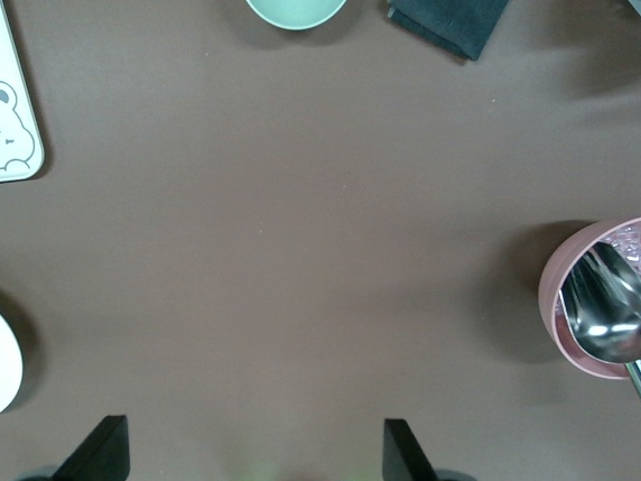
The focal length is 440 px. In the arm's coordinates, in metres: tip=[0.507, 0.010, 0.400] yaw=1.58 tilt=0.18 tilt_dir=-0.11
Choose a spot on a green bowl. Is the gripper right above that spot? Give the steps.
Green bowl: at (294, 19)
Spot straight below the gripper: (282, 227)
Error right in the picture ≈ 0.015 m
Error up in the picture ≈ 0.227 m
Picture right, in the arm's axes = (cos(yaw), sin(yaw)) = (cos(1.58), sin(1.58)) = (-0.009, 1.000)
Picture up, in the arm's axes = (-sin(yaw), cos(yaw)) = (-1.000, -0.009)
Move = error right × picture right + error up × picture up = 0.015 × (-0.009, 1.000) + 0.227 × (-1.000, -0.009) = (-0.227, 0.013) m
Target = tip + move = (0.507, 0.010) + (-0.227, 0.013) = (0.280, 0.023) m
Length of the move = √((-0.227)² + 0.013²) = 0.227 m
Lined up (within 0.02 m)? 0.227 ≥ 0.02, so no
